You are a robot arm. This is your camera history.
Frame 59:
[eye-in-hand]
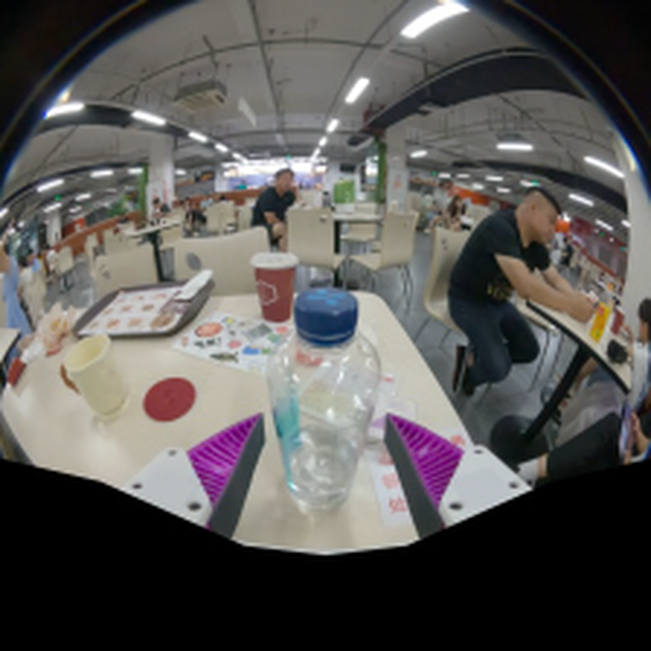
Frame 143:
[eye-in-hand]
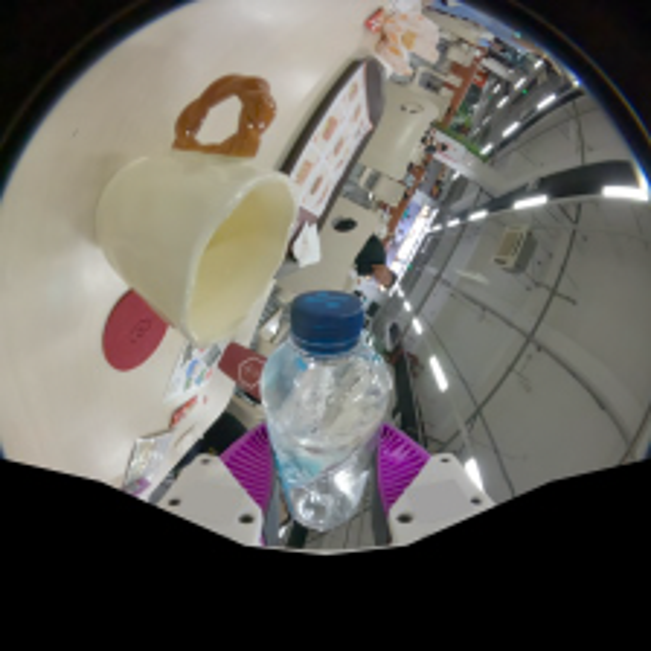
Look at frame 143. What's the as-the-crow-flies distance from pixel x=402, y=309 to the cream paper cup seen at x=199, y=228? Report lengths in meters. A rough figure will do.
Looks like 8.6 meters.
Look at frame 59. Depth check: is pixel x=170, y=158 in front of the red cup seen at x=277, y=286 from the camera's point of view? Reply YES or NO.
NO
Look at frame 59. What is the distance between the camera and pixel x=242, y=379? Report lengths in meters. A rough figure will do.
About 0.4 meters from the camera.
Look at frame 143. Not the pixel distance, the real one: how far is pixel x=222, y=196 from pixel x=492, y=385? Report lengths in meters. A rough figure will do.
About 4.2 meters, straight-line.
